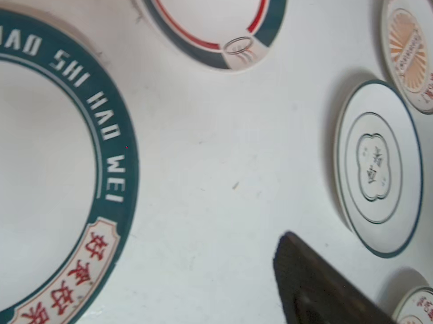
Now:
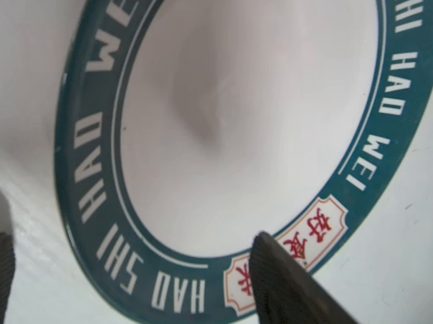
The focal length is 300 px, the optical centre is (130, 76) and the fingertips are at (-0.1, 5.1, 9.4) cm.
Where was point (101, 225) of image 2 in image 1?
out of view
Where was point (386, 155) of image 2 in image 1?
[127, 166]
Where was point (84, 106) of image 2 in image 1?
out of view
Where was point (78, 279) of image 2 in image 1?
out of view
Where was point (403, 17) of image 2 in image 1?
[74, 76]
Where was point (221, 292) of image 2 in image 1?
out of view
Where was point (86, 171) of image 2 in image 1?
out of view
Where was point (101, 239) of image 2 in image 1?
out of view
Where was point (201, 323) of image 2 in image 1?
out of view
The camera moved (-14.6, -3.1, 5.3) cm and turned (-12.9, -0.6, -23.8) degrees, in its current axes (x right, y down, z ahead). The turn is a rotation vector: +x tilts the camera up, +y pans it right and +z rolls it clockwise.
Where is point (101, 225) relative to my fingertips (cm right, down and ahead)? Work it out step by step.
Same point in image 1: out of view, so can't triangulate
Estimated depth ≈ 9.5 cm
Right of the camera ≈ -0.9 cm
Down from the camera ≈ 4.4 cm
From the fingertips = (right, down, depth) - fingertips = (-0.9, 4.4, 9.5) - (-0.1, 5.1, 9.4) = (-0.8, -0.7, 0.1) cm
Between the fingers? yes
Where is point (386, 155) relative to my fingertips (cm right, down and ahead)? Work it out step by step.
Same point in image 1: (127, 166)
Lens distortion: small
Without the rotation = (127, 166) rotated by (12.9, 0.6, 23.8) degrees = (109, 90)
Parallax in x = 109 - 386 = -277 px
Pixels from centre = 109 - 130 = -21 px
Depth = (focal length * move right - pixels from centre * move ahead) / parallax = (300 * (-14.6) - (-21) * 5.3) / (-277) = (-4380 - (-111.3)) / (-277) = -4268.7 / (-277) = 15.4 cm
Right of the camera ≈ 13.2 cm
Down from the camera ≈ 3.8 cm
From the fingertips = (right, down, depth) - fingertips = (13.2, 3.8, 15.4) - (-0.1, 5.1, 9.4) = (13.3, -1.3, 6.0) cm
Between the fingers? no
